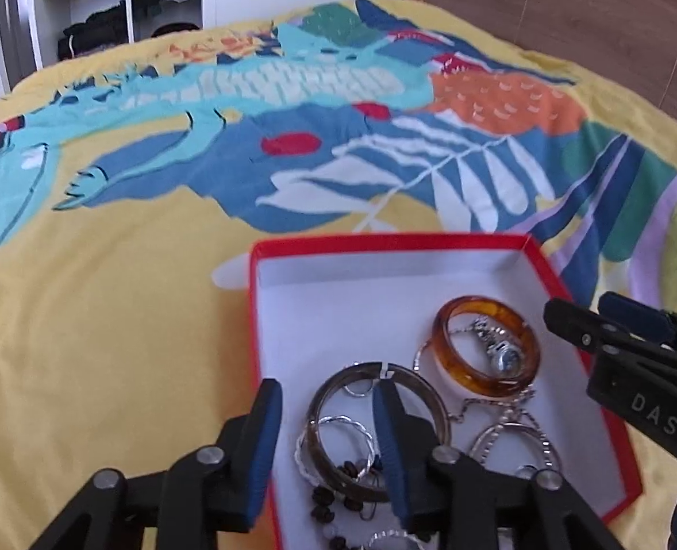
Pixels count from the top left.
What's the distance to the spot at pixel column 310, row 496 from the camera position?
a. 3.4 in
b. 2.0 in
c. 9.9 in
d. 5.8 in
d.
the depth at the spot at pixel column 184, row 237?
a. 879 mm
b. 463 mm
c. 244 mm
c.
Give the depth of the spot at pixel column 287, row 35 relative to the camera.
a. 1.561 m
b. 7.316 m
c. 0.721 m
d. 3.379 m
c.
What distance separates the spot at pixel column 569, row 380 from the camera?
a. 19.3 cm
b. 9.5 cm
a.
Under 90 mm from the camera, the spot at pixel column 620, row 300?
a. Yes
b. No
b.
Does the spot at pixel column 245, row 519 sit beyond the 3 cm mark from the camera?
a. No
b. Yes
b.
